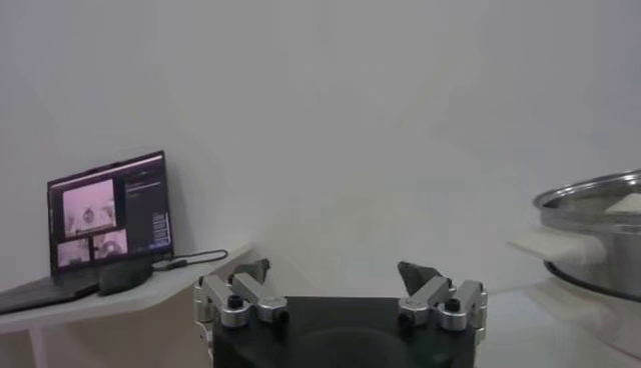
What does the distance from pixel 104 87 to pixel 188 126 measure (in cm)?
27.5

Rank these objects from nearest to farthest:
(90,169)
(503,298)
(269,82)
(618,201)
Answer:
(618,201), (503,298), (269,82), (90,169)

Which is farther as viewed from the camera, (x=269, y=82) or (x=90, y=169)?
(x=90, y=169)

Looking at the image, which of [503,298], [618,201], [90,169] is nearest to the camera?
[618,201]

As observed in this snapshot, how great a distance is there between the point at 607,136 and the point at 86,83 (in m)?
1.215

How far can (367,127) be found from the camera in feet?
2.372

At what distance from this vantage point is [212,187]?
31.73 inches

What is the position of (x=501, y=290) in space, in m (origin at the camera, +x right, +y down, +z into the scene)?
(0.362, 0.212, 0.662)

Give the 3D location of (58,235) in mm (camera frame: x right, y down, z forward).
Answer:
(-693, 131, 857)

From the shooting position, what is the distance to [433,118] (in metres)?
0.693

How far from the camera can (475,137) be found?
26.57 inches

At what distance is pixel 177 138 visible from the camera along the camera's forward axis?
0.824 meters

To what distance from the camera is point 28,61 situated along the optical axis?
915 millimetres

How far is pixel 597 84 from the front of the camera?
24.37 inches

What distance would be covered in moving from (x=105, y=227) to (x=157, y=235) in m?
0.158

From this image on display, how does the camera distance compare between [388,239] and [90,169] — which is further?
[90,169]

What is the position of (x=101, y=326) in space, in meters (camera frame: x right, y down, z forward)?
(-0.598, 0.382, 0.884)

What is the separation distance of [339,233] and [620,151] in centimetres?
56.4

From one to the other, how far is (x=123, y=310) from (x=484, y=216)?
2.147 ft

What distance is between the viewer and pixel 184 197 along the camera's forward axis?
0.823 m

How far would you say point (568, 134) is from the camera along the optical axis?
634mm

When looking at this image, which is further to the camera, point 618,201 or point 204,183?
point 204,183

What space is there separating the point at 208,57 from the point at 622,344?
0.871 meters
